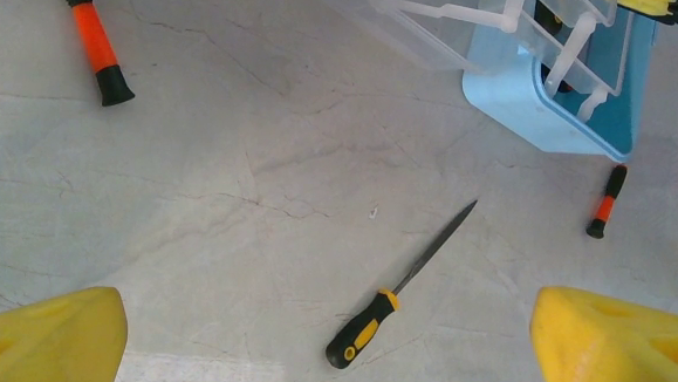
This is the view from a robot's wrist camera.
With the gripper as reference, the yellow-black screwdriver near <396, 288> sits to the right.
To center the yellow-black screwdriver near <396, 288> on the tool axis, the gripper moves 50 mm right and 165 mm down.
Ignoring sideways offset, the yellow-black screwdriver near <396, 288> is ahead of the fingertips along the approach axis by 177 mm.
